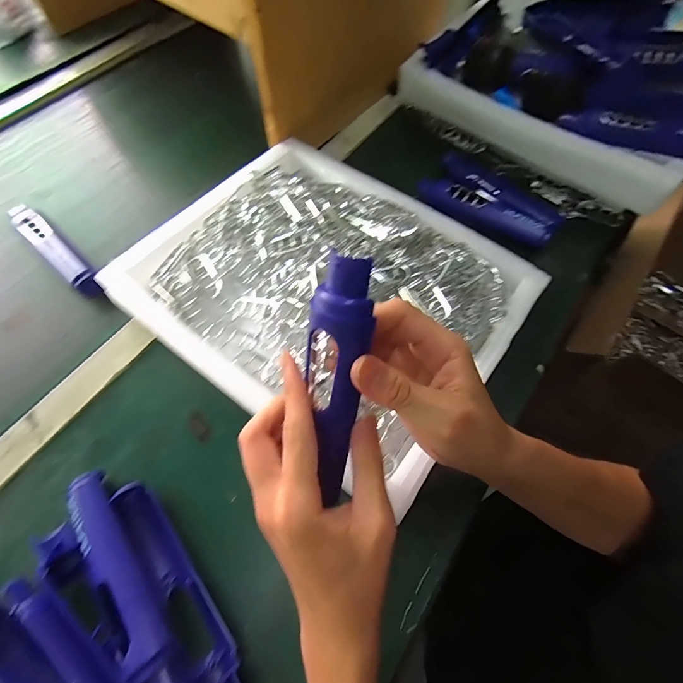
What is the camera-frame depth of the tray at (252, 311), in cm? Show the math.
Edges: (97, 272), (426, 479)
Real span parallel to the image plane ≈ 38.2 cm
Apparent span = sqrt((426 - 97)^2 + (479 - 272)^2) = 389 px
Focal length ≈ 370 px
Distance = focal length * real span / apparent span = 370 * 38.2 / 389 = 36.3 cm
